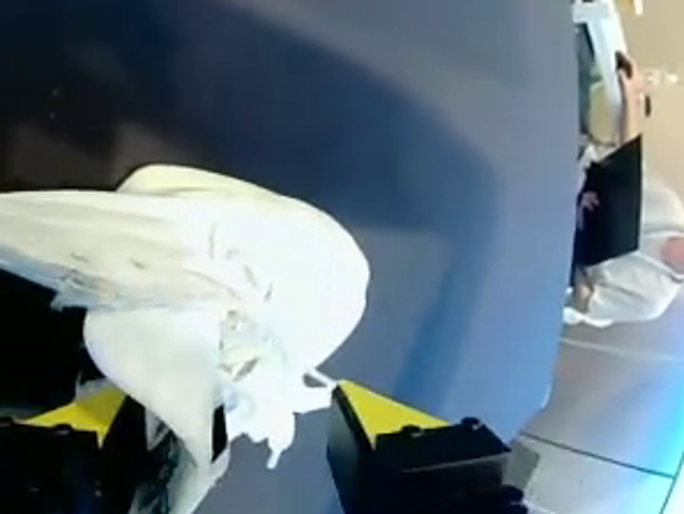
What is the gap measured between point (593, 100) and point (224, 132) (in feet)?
5.669

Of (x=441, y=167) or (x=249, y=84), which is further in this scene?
(x=441, y=167)

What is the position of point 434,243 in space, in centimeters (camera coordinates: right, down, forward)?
(7.6, -1.0, 39.6)

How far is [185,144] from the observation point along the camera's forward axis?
0.210 metres

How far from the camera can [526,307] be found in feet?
2.036

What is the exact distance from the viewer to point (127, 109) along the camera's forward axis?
0.185 metres

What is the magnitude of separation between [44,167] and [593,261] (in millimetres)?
1476

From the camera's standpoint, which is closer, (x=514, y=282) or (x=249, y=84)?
(x=249, y=84)

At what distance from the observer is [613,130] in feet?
5.037

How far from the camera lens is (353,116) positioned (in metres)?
0.296

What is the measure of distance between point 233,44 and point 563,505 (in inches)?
82.97

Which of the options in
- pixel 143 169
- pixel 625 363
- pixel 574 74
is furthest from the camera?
pixel 625 363

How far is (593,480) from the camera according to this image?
63.92 inches

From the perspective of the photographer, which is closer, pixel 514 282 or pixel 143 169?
pixel 143 169

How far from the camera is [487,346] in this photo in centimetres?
53.2

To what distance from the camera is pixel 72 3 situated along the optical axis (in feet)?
0.509

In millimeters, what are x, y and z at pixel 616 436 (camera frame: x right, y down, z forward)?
(1124, 723, 1625)

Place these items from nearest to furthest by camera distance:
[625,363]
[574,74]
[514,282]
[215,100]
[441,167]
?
[215,100]
[441,167]
[514,282]
[574,74]
[625,363]

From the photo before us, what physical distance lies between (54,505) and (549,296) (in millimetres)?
744

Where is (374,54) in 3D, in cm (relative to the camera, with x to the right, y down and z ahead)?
(2.5, -13.3, 30.3)

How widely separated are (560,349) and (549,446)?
40.5cm

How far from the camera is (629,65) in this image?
139.3 centimetres

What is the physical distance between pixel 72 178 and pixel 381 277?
0.737 ft
